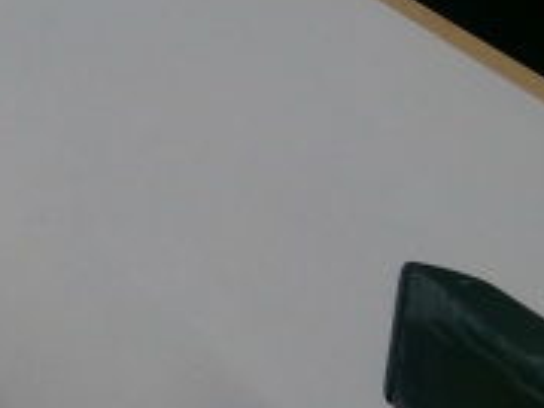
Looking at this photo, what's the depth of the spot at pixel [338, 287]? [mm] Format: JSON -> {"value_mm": 223}
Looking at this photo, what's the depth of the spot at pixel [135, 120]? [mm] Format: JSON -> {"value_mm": 248}
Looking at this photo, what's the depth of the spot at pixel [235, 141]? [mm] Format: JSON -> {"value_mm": 263}
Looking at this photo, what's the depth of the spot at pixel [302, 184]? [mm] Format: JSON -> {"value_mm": 259}
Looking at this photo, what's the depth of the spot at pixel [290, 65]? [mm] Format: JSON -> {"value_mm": 329}
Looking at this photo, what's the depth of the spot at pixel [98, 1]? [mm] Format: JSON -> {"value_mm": 307}
